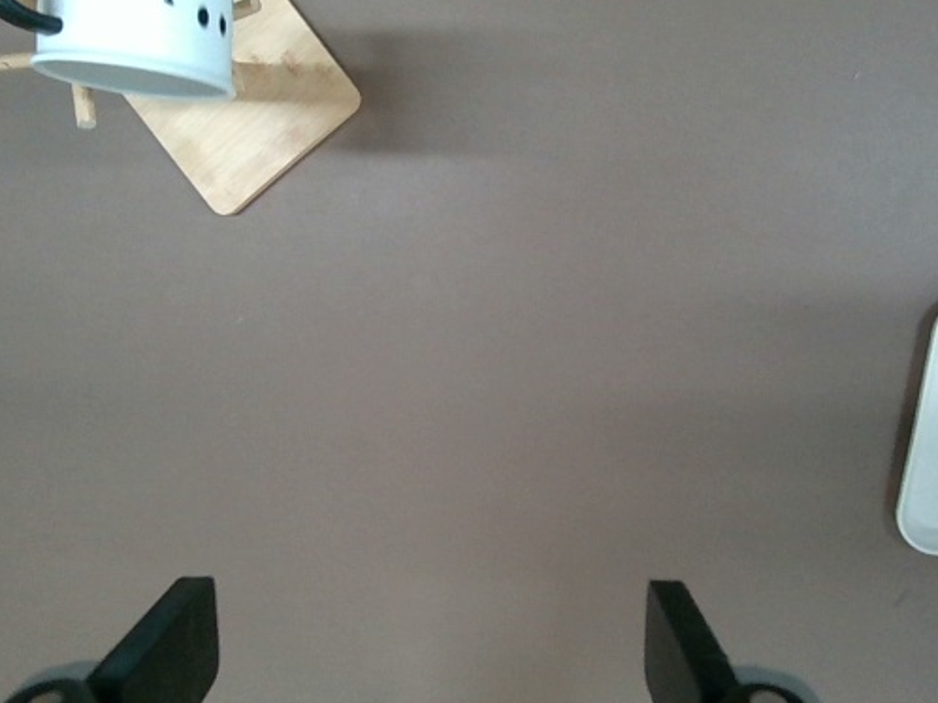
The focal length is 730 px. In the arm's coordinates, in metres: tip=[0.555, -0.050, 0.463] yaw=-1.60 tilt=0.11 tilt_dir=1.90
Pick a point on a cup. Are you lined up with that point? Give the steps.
Cup: pixel (129, 16)
Going straight down, the gripper lands at: (519, 347)
Offset right in the image ≈ -0.157 m
Offset up in the image ≈ 0.190 m
Image right, in the arm's axes = (cos(yaw), sin(yaw)) = (cos(-1.60), sin(-1.60)) = (-0.029, -1.000)
Image up, in the arm's axes = (-sin(yaw), cos(yaw)) = (1.000, -0.029)
Move = offset right × image right + offset up × image up = -0.157 × (-0.029, -1.000) + 0.190 × (1.000, -0.029) = (0.195, 0.151) m
Target = tip + move = (0.555, -0.050) + (0.195, 0.151) = (0.750, 0.101) m
Distance to move = √(0.195² + 0.151²) = 0.247 m
Lined up (within 0.02 m)? 0.247 ≥ 0.02, so no
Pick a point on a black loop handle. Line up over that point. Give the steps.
Black loop handle: pixel (32, 19)
Going straight down, the gripper lands at: (519, 347)
Offset right in the image ≈ -0.189 m
Offset up in the image ≈ 0.184 m
Image right, in the arm's axes = (cos(yaw), sin(yaw)) = (cos(-1.60), sin(-1.60)) = (-0.029, -1.000)
Image up, in the arm's axes = (-sin(yaw), cos(yaw)) = (1.000, -0.029)
Move = offset right × image right + offset up × image up = -0.189 × (-0.029, -1.000) + 0.184 × (1.000, -0.029) = (0.189, 0.184) m
Target = tip + move = (0.555, -0.050) + (0.189, 0.184) = (0.744, 0.134) m
Distance to move = √(0.189² + 0.184²) = 0.264 m
Lined up before moving (within 0.02 m)? 0.264 ≥ 0.02, so no
